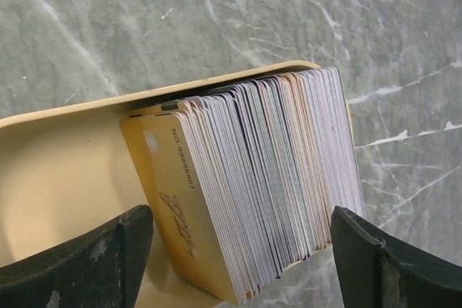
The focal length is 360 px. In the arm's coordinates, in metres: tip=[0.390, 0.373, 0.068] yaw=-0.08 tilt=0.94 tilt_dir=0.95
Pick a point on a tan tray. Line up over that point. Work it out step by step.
Tan tray: at (20, 188)
Spot straight below the gripper: (240, 214)
Offset right in the image ≈ -0.074 m
Offset up in the image ≈ 0.011 m
Image right, in the arm's axes = (cos(yaw), sin(yaw)) = (cos(-0.08), sin(-0.08)) = (0.997, -0.080)
Image up, in the arm's axes = (-sin(yaw), cos(yaw)) = (0.080, 0.997)
Move = offset right * image right + offset up * image up = -0.074 * (0.997, -0.080) + 0.011 * (0.080, 0.997) = (-0.073, 0.017) m
Target = tip + move = (0.390, 0.373) + (-0.073, 0.017) = (0.317, 0.390) m
Distance to move = sqrt((-0.073)^2 + 0.017^2) = 0.075 m
Already lined up (within 0.02 m)? 0.075 >= 0.02, so no
